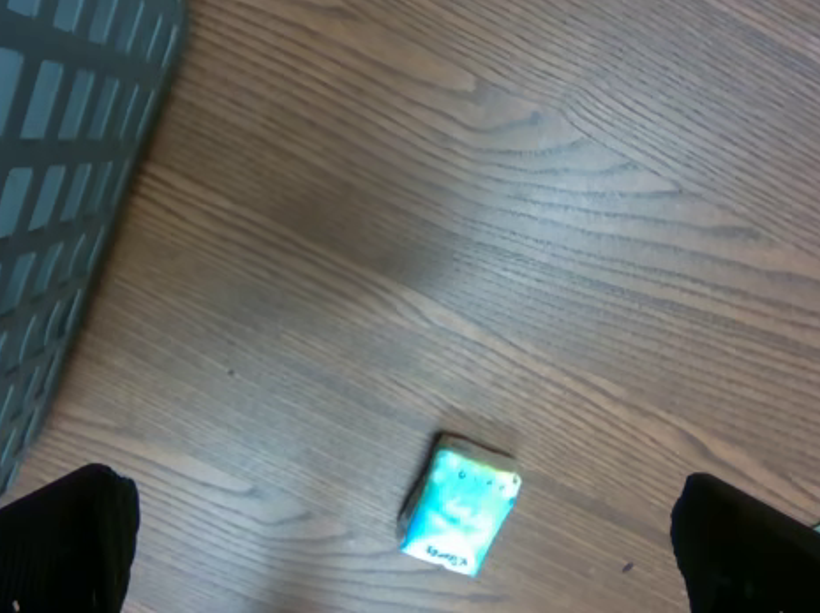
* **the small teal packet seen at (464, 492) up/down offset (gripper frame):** 17.9 centimetres down
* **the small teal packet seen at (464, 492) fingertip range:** 25.8 centimetres
